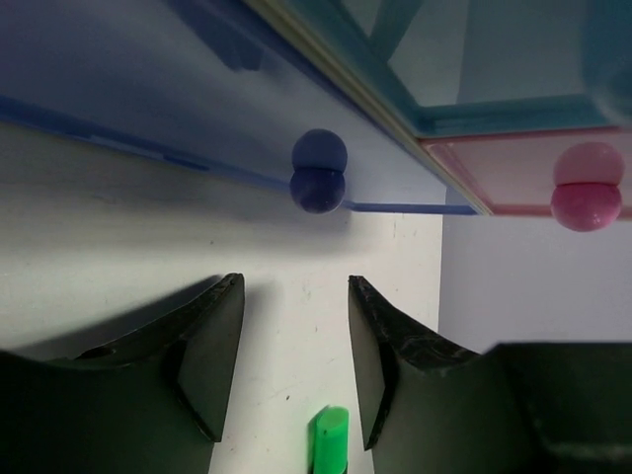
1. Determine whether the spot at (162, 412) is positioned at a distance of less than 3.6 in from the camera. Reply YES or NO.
YES.
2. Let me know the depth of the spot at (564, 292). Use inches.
18.4
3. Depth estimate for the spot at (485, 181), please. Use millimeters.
125
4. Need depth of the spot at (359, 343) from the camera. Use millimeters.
111
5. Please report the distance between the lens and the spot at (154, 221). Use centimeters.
12.4
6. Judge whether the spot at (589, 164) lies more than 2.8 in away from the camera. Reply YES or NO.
YES.
